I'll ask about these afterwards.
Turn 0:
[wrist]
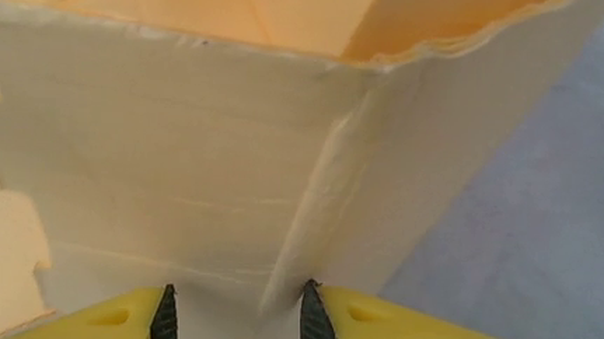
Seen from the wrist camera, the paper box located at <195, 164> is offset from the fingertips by 6 mm left.
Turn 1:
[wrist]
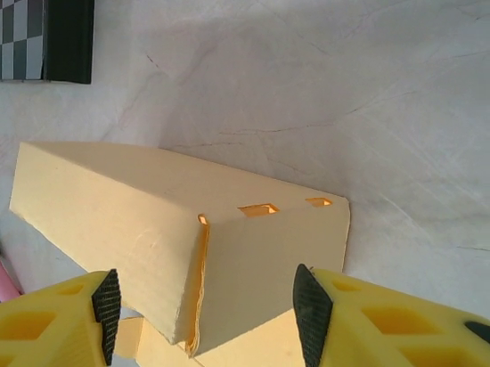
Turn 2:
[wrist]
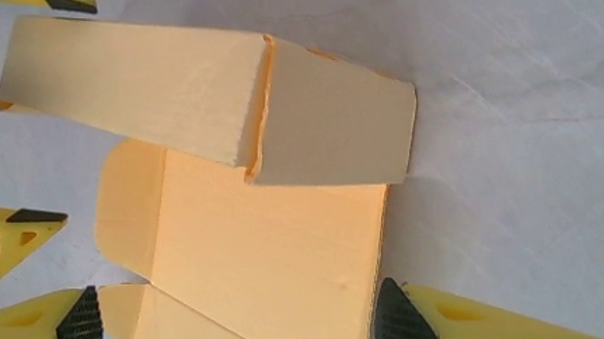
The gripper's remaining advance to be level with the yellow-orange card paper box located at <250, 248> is 157 mm.
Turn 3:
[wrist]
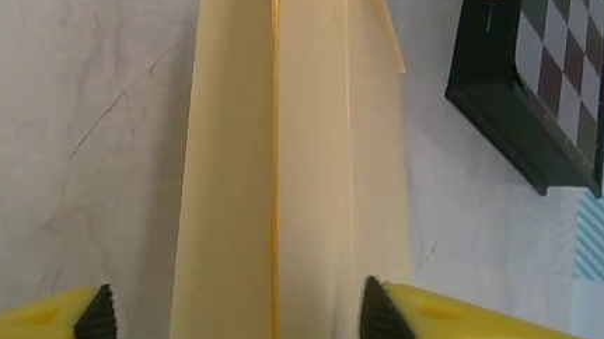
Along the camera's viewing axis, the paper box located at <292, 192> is 98 mm out.
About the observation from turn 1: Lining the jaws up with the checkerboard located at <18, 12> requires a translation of 193 mm left and 48 mm up.
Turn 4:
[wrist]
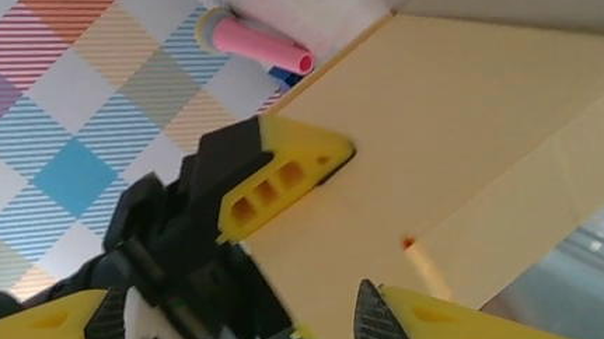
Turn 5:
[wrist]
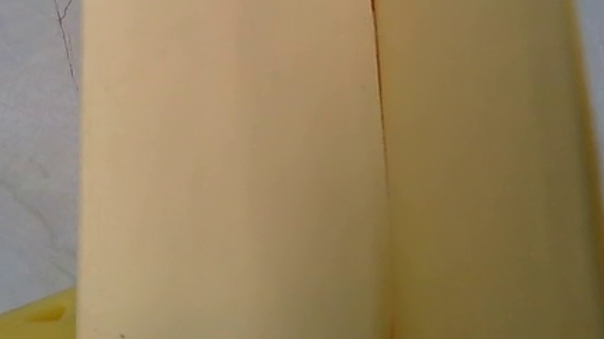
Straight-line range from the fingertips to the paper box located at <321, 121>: 40 mm.
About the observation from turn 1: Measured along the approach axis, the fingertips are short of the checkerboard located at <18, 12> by 322 mm.
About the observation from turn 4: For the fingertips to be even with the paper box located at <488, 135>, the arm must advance 98 mm.
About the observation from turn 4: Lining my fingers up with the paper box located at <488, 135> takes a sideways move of 87 mm right.
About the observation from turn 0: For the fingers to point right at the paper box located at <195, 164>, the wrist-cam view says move up.
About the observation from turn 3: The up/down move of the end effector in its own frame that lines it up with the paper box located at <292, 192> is 16 mm up.
